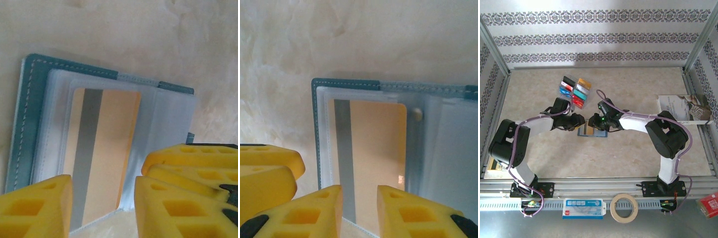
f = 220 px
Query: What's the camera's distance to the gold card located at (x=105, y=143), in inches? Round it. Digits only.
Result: 5
